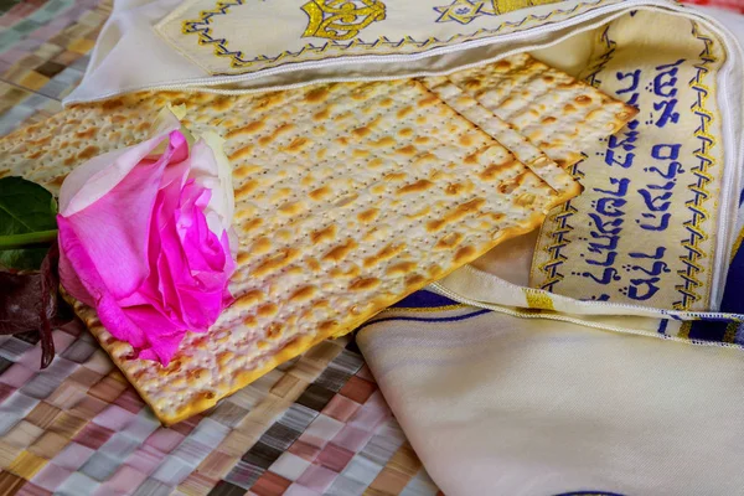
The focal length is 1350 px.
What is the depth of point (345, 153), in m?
0.621
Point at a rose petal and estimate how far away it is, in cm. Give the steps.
Position in the image: (108, 170)
Endpoints: (60, 206), (177, 120)
Span in the image = sqrt((177 - 60)**2 + (206 - 120)**2) = 145 px
Real span ~ 5.3 cm
Distance from the camera = focal length * real span / span in the image = 1350 * 5.3 / 145 = 49.3 cm
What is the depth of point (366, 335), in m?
0.565
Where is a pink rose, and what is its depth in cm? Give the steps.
Position in the image: (151, 237)
Endpoints: (141, 356), (164, 113)
Span in the image = sqrt((164 - 141)**2 + (356 - 113)**2) = 244 px
Real span ~ 9.0 cm
Distance from the camera = focal length * real span / span in the image = 1350 * 9.0 / 244 = 49.8 cm
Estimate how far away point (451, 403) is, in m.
0.530
